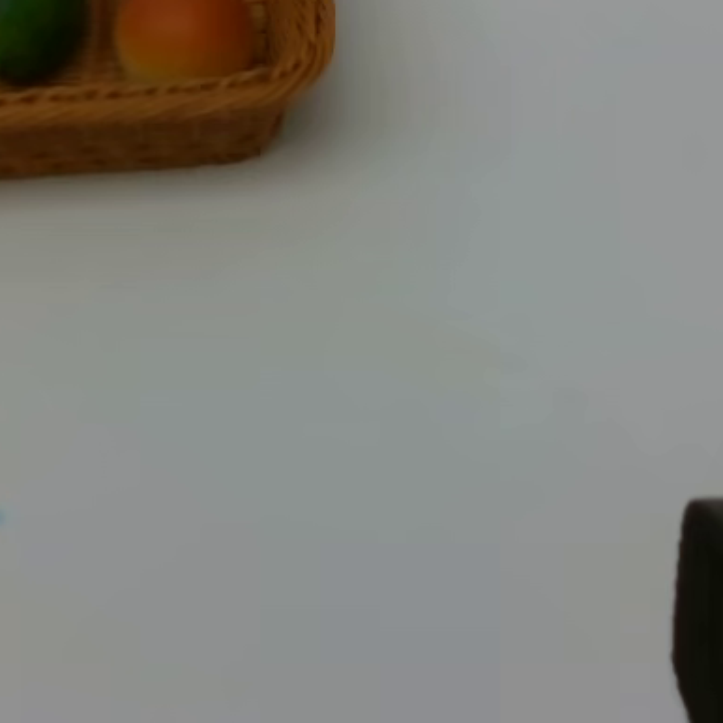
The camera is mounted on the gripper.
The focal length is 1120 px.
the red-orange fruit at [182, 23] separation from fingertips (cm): 43
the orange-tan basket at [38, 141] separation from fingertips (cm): 41
